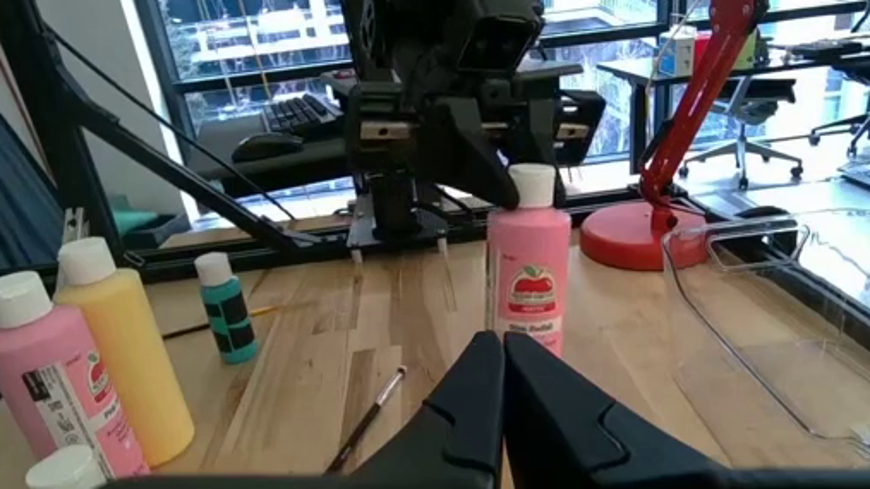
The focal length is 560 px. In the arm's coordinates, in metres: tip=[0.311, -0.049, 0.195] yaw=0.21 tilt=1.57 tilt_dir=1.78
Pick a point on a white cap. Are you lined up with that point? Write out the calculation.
White cap: pixel (16, 295)
Where the gripper would land if it went straight down: below the image
Offset right in the image ≈ -0.253 m
Offset up in the image ≈ 0.172 m
Image right, in the arm's axes = (cos(yaw), sin(yaw)) = (cos(0.21), sin(0.21)) = (0.978, 0.208)
Image up, in the arm's axes = (-sin(yaw), cos(yaw)) = (-0.208, 0.978)
Move = offset right × image right + offset up × image up = -0.253 × (0.978, 0.208) + 0.172 × (-0.208, 0.978) = (-0.283, 0.116) m
Goal = tip + move = (0.311, -0.049) + (-0.283, 0.116) = (0.028, 0.067) m
Length of the move = √((-0.283)² + 0.116²) = 0.306 m
Lined up (within 0.02 m)? 0.306 ≥ 0.02, so no
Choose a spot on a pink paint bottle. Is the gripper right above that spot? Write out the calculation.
Pink paint bottle: pixel (531, 230)
Where the gripper would land if it went straight down: below the image
Offset right in the image ≈ 0.027 m
Offset up in the image ≈ 0.202 m
Image right, in the arm's axes = (cos(yaw), sin(yaw)) = (cos(0.21), sin(0.21)) = (0.978, 0.208)
Image up, in the arm's axes = (-sin(yaw), cos(yaw)) = (-0.208, 0.978)
Move = offset right × image right + offset up × image up = 0.027 × (0.978, 0.208) + 0.202 × (-0.208, 0.978) = (-0.016, 0.203) m
Goal = tip + move = (0.311, -0.049) + (-0.016, 0.203) = (0.295, 0.154) m
Length of the move = √((-0.016)² + 0.203²) = 0.204 m
Lined up (within 0.02 m)? 0.204 ≥ 0.02, so no
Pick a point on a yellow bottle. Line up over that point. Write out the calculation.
Yellow bottle: pixel (103, 290)
Where the gripper would land if it went straight down: below the image
Offset right in the image ≈ -0.240 m
Offset up in the image ≈ 0.219 m
Image right, in the arm's axes = (cos(yaw), sin(yaw)) = (cos(0.21), sin(0.21)) = (0.978, 0.208)
Image up, in the arm's axes = (-sin(yaw), cos(yaw)) = (-0.208, 0.978)
Move = offset right × image right + offset up × image up = -0.240 × (0.978, 0.208) + 0.219 × (-0.208, 0.978) = (-0.280, 0.164) m
Goal = tip + move = (0.311, -0.049) + (-0.280, 0.164) = (0.031, 0.115) m
Length of the move = √((-0.280)² + 0.164²) = 0.324 m
Lined up before moving (within 0.02 m)? 0.324 ≥ 0.02, so no
